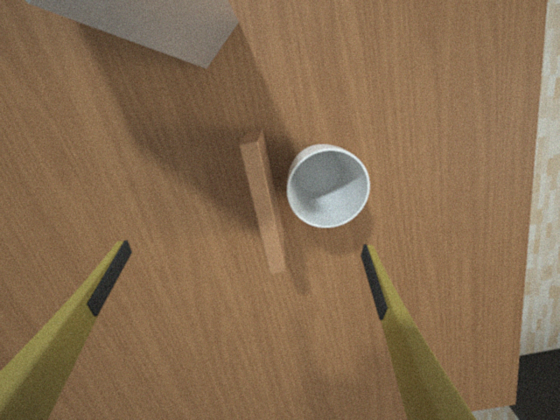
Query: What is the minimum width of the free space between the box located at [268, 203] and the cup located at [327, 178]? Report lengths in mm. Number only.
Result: 12
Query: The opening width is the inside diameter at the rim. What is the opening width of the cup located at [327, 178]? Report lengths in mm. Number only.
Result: 60
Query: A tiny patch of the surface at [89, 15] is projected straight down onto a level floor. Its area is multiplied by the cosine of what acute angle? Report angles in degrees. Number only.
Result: 90
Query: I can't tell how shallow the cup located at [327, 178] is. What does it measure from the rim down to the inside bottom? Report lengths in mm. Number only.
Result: 61
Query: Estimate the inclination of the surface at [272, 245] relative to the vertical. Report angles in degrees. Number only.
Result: 90
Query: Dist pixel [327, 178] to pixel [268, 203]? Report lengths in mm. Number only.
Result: 93
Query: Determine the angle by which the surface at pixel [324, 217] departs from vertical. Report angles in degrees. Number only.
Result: 4
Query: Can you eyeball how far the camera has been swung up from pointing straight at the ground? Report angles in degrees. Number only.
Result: 21
